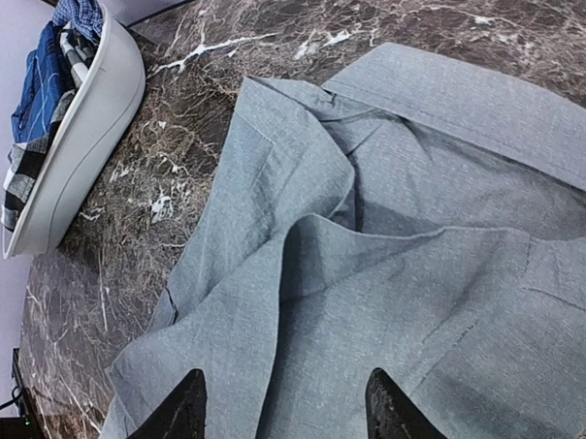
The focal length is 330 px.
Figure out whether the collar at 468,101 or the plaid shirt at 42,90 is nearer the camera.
Closer: the collar
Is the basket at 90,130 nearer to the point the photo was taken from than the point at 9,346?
Yep.
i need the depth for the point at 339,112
Its depth is about 174 millimeters.
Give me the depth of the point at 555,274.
Its depth is about 107 millimeters.
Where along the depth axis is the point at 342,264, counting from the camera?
Maybe 155 millimeters.
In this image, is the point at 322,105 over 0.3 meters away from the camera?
Nope.
